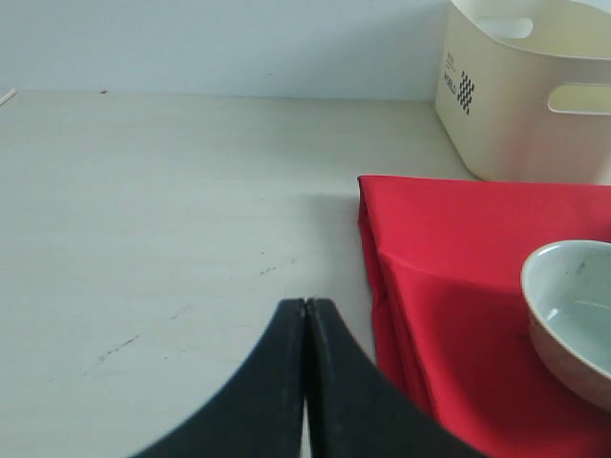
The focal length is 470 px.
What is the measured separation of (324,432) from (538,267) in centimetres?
26.7

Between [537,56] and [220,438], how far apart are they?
421 mm

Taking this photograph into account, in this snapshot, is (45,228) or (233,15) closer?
(45,228)

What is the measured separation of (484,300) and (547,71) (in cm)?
21.1

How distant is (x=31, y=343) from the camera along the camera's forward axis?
12.00 inches

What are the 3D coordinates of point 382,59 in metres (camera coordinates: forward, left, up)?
(0.618, -0.103, 0.194)

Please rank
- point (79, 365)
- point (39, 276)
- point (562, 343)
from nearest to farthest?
point (562, 343) → point (79, 365) → point (39, 276)

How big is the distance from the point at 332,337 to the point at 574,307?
280mm

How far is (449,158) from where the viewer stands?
0.524 meters

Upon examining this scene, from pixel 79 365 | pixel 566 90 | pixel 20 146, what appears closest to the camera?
pixel 79 365

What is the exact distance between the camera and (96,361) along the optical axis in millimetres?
294

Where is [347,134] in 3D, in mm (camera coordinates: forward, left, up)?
(567, -53, 89)

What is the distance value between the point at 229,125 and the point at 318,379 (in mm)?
517

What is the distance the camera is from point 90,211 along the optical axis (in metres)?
0.422

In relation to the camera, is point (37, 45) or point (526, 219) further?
point (37, 45)

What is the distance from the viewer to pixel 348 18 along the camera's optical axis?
58.7cm

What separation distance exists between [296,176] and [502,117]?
20.5 centimetres

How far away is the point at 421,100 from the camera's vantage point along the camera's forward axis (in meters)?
0.653

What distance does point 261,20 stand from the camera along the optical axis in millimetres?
588

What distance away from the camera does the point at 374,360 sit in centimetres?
29.7

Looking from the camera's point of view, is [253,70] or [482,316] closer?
[482,316]

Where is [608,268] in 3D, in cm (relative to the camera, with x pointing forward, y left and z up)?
(30.0, -19.3, -3.8)

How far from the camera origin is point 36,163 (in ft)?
1.595
